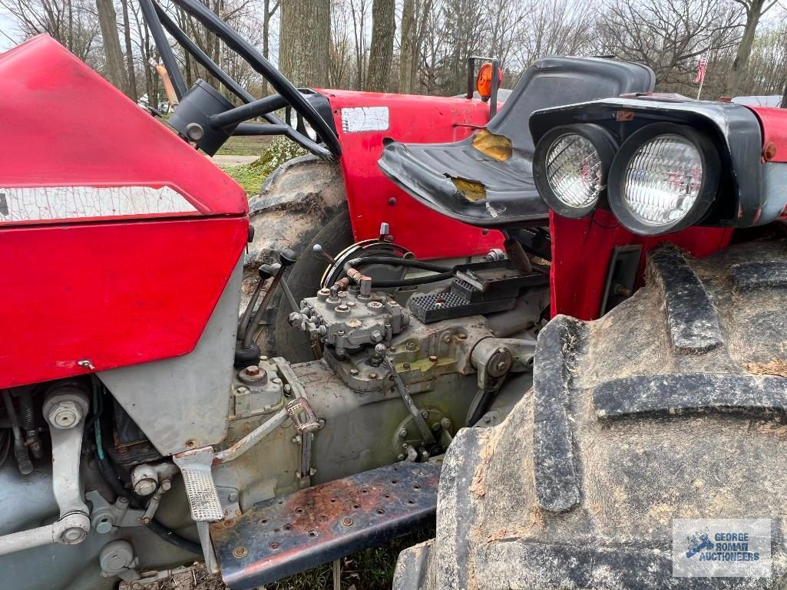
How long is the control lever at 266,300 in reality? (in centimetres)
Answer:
22.9 cm
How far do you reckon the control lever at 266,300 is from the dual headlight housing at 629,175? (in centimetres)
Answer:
65.3 cm
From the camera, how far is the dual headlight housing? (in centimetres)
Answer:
103.9 cm
